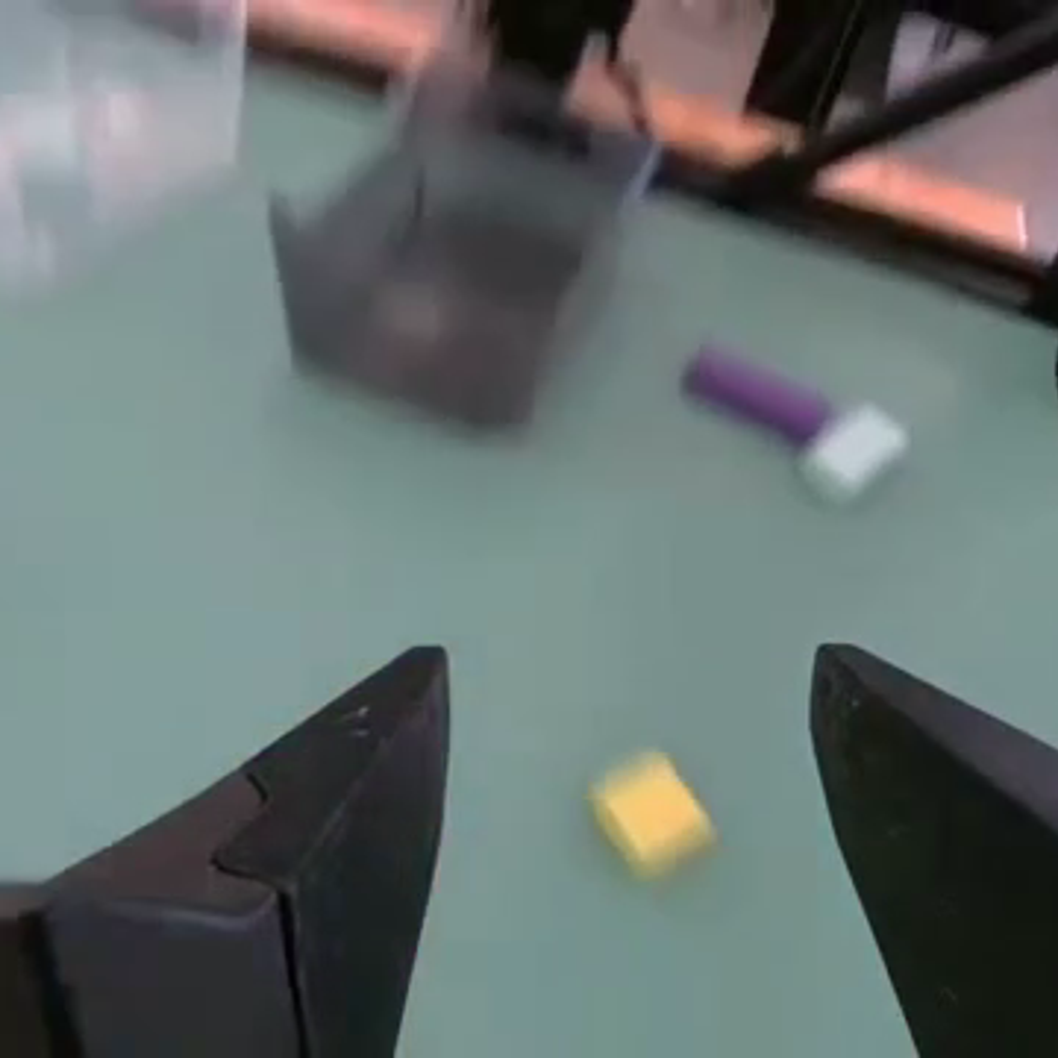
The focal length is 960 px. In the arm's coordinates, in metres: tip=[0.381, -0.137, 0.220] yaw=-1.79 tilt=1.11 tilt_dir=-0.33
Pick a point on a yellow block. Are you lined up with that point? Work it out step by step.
Yellow block: at (656, 824)
Spot straight below the gripper: below the picture
Error right in the picture ≈ 0.071 m
Error up in the picture ≈ 0.089 m
Picture right, in the arm's axes = (cos(yaw), sin(yaw)) = (cos(-1.79), sin(-1.79)) = (-0.217, -0.976)
Picture up, in the arm's axes = (-sin(yaw), cos(yaw)) = (0.976, -0.217)
Move = error right × picture right + error up × picture up = 0.071 × (-0.217, -0.976) + 0.089 × (0.976, -0.217) = (0.071, -0.089) m
Goal = tip + move = (0.381, -0.137) + (0.071, -0.089) = (0.452, -0.226) m
Distance to move = √(0.071² + (-0.089)²) = 0.114 m
Lined up (within 0.02 m)? 0.114 ≥ 0.02, so no
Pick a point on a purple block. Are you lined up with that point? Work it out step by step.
Purple block: at (742, 386)
Spot straight below the gripper: below the picture
Error right in the picture ≈ 0.131 m
Error up in the picture ≈ 0.326 m
Picture right, in the arm's axes = (cos(yaw), sin(yaw)) = (cos(-1.79), sin(-1.79)) = (-0.217, -0.976)
Picture up, in the arm's axes = (-sin(yaw), cos(yaw)) = (0.976, -0.217)
Move = error right × picture right + error up × picture up = 0.131 × (-0.217, -0.976) + 0.326 × (0.976, -0.217) = (0.290, -0.199) m
Goal = tip + move = (0.381, -0.137) + (0.290, -0.199) = (0.671, -0.336) m
Distance to move = √(0.290² + (-0.199)²) = 0.352 m
Lined up (within 0.02 m)? 0.352 ≥ 0.02, so no
